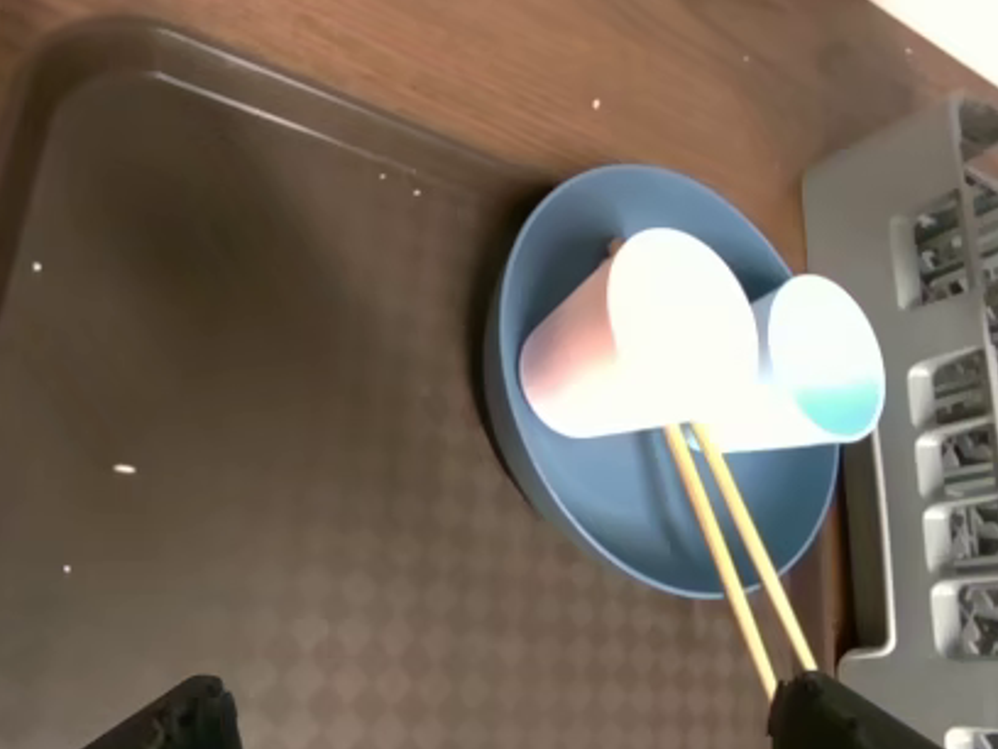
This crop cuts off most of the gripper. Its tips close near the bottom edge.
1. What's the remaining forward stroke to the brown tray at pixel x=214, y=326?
The brown tray at pixel x=214, y=326: 21.8 cm.
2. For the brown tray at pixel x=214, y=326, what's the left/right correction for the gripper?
Estimate: 10.9 cm to the left.
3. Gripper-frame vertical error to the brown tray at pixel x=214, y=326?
Go 2.3 cm down.
